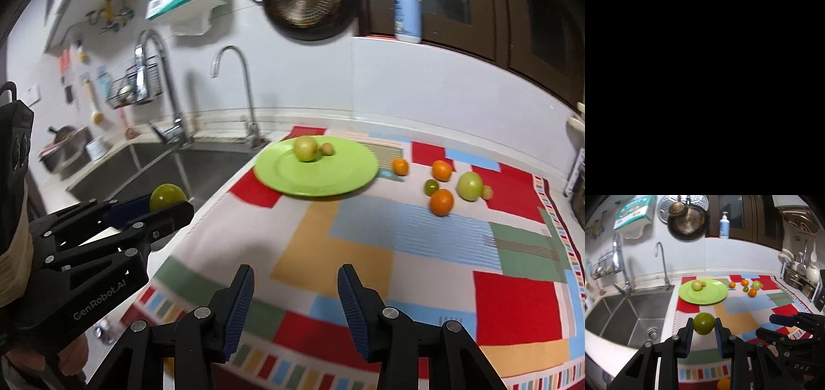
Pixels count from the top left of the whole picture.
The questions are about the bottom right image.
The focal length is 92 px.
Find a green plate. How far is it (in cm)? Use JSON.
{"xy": [715, 291], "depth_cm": 41.9}
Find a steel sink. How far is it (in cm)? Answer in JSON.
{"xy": [630, 309], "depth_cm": 45.6}
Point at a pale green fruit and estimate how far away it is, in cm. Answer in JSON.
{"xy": [756, 285], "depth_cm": 42.1}
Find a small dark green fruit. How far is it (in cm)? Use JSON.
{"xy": [745, 289], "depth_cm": 41.3}
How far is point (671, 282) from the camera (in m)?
0.53
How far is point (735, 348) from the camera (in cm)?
6.3
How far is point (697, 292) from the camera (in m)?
0.41
